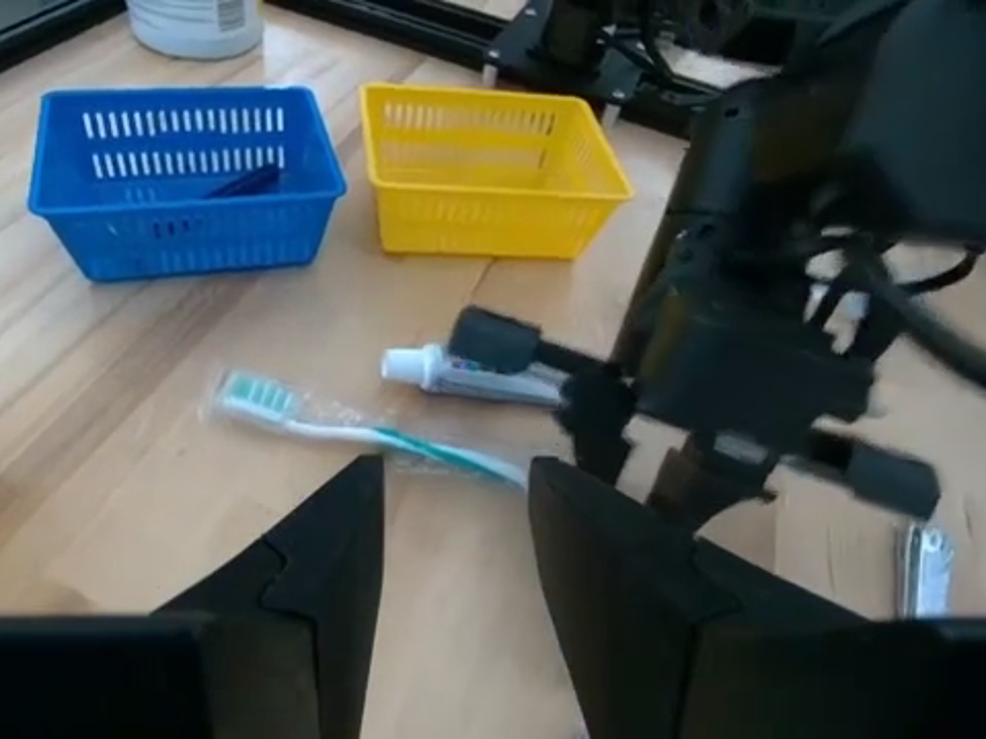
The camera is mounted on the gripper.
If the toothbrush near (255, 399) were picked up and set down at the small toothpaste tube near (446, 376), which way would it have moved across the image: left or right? right
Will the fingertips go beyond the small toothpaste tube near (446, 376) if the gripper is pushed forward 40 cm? Yes
